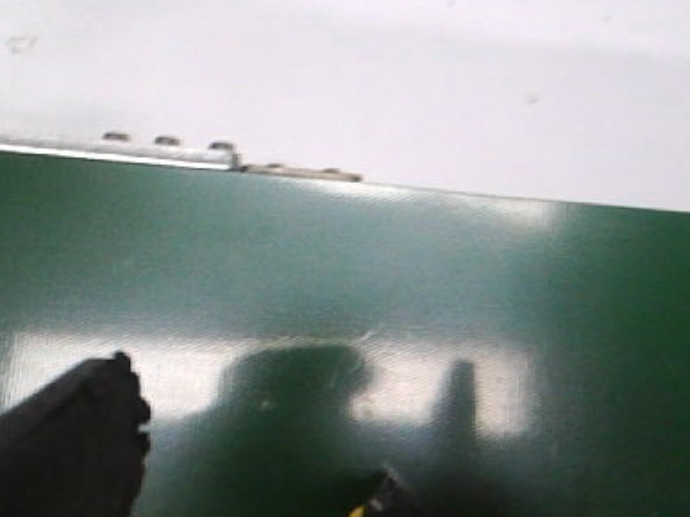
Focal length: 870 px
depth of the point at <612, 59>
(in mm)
312 mm

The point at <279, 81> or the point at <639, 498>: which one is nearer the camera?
The point at <639, 498>

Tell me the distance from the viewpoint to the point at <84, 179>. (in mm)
234 mm

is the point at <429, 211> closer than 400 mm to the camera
Yes

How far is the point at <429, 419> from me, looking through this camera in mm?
230 mm

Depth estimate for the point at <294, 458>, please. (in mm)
228 mm

